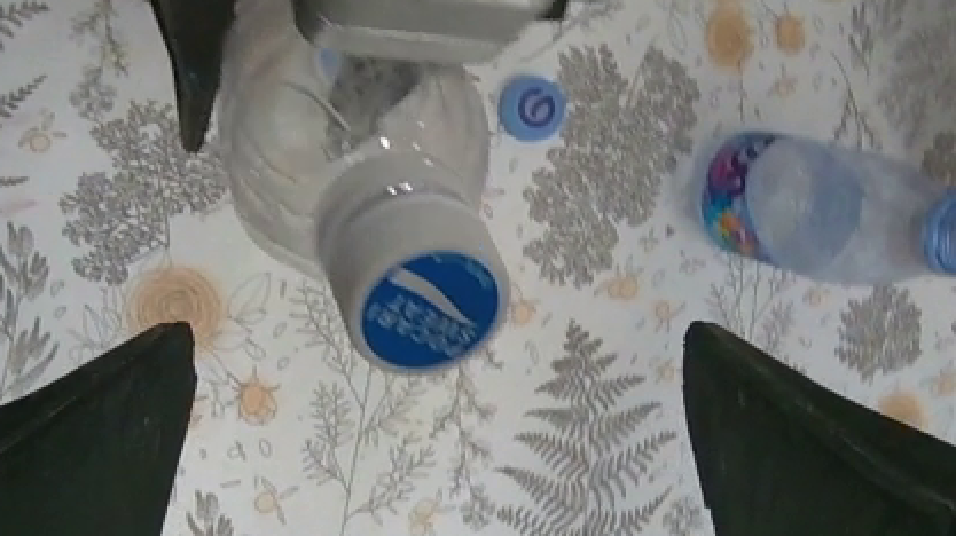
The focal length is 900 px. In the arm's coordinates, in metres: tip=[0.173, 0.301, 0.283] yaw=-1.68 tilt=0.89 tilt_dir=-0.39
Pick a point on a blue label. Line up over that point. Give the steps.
Blue label: at (429, 314)
Spot straight below the gripper: (426, 334)
Error right in the picture: about 0.001 m
Error up in the picture: about 0.003 m
Picture right, in the arm's axes = (cos(yaw), sin(yaw)) = (cos(-1.68), sin(-1.68)) = (-0.109, -0.994)
Picture up, in the arm's axes = (-sin(yaw), cos(yaw)) = (0.994, -0.109)
Move = error right * picture right + error up * picture up = 0.001 * (-0.109, -0.994) + 0.003 * (0.994, -0.109) = (0.003, -0.001) m
Target = tip + move = (0.173, 0.301) + (0.003, -0.001) = (0.176, 0.300) m
Distance to move = sqrt(0.003^2 + (-0.001)^2) = 0.003 m
Already lined up (within 0.02 m)? 0.003 < 0.02, so yes
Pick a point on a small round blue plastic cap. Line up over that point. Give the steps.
Small round blue plastic cap: at (530, 104)
Spot straight below the gripper: (426, 334)
Error right in the picture: about 0.131 m
Error up in the picture: about 0.067 m
Picture right, in the arm's axes = (cos(yaw), sin(yaw)) = (cos(-1.68), sin(-1.68)) = (-0.109, -0.994)
Picture up, in the arm's axes = (-sin(yaw), cos(yaw)) = (0.994, -0.109)
Move = error right * picture right + error up * picture up = 0.131 * (-0.109, -0.994) + 0.067 * (0.994, -0.109) = (0.052, -0.138) m
Target = tip + move = (0.173, 0.301) + (0.052, -0.138) = (0.225, 0.163) m
Distance to move = sqrt(0.052^2 + (-0.138)^2) = 0.147 m
Already lined up (within 0.02 m)? 0.147 >= 0.02, so no
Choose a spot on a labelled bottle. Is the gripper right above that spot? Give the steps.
Labelled bottle: at (817, 211)
Spot straight below the gripper: (426, 334)
Error right in the picture: about 0.220 m
Error up in the picture: about 0.017 m
Picture right, in the arm's axes = (cos(yaw), sin(yaw)) = (cos(-1.68), sin(-1.68)) = (-0.109, -0.994)
Picture up, in the arm's axes = (-sin(yaw), cos(yaw)) = (0.994, -0.109)
Move = error right * picture right + error up * picture up = 0.220 * (-0.109, -0.994) + 0.017 * (0.994, -0.109) = (-0.007, -0.221) m
Target = tip + move = (0.173, 0.301) + (-0.007, -0.221) = (0.166, 0.080) m
Distance to move = sqrt((-0.007)^2 + (-0.221)^2) = 0.221 m
Lined up (within 0.02 m)? 0.221 >= 0.02, so no
